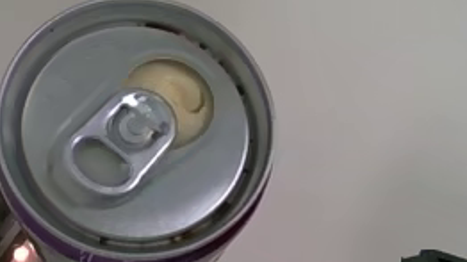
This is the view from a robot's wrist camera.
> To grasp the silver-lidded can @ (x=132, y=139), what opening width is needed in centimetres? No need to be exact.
6 cm
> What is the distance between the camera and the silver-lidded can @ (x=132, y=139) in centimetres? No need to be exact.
13 cm
